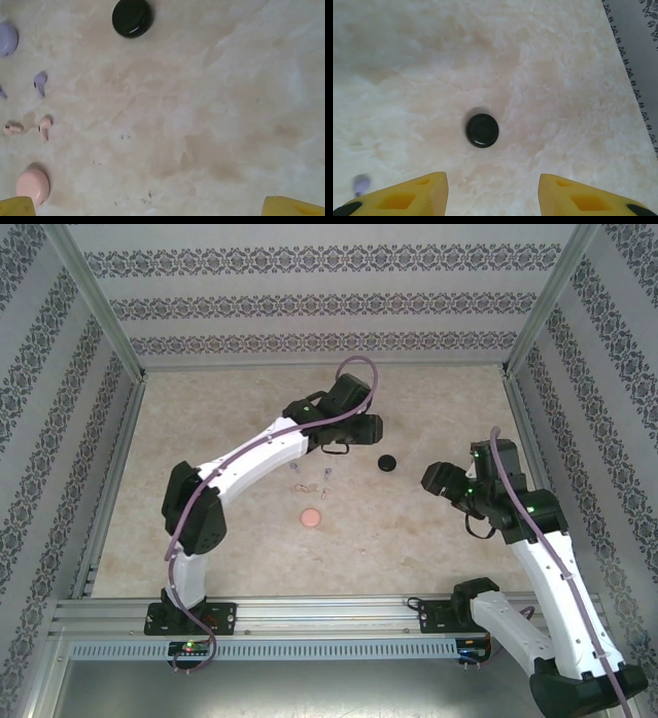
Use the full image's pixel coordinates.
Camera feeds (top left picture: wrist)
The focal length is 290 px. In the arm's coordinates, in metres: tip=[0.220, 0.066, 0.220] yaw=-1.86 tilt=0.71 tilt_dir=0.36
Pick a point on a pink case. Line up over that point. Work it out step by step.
Pink case: at (32, 184)
Going straight down, the gripper lands at: (247, 155)
Offset right in the picture ≈ -0.268 m
Offset up in the picture ≈ -0.049 m
Picture right, in the arm's axes = (cos(yaw), sin(yaw)) = (cos(-1.86), sin(-1.86)) = (-0.285, -0.958)
Picture up, in the arm's axes = (-sin(yaw), cos(yaw)) = (0.958, -0.285)
Move = offset right × picture right + offset up × picture up = -0.268 × (-0.285, -0.958) + (-0.049) × (0.958, -0.285) = (0.029, 0.271) m
Target = tip + move = (0.220, 0.066) + (0.029, 0.271) = (0.249, 0.337) m
Distance to move = √(0.029² + 0.271²) = 0.273 m
Lined up to begin with (within 0.02 m)? 0.273 ≥ 0.02, so no
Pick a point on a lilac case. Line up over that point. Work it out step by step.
Lilac case: at (3, 38)
Going straight down, the gripper lands at: (247, 155)
Offset right in the picture ≈ -0.328 m
Offset up in the picture ≈ 0.155 m
Picture right, in the arm's axes = (cos(yaw), sin(yaw)) = (cos(-1.86), sin(-1.86)) = (-0.285, -0.958)
Picture up, in the arm's axes = (-sin(yaw), cos(yaw)) = (0.958, -0.285)
Move = offset right × picture right + offset up × picture up = -0.328 × (-0.285, -0.958) + 0.155 × (0.958, -0.285) = (0.242, 0.270) m
Target = tip + move = (0.220, 0.066) + (0.242, 0.270) = (0.462, 0.336) m
Distance to move = √(0.242² + 0.270²) = 0.363 m
Lined up to begin with (within 0.02 m)? 0.363 ≥ 0.02, so no
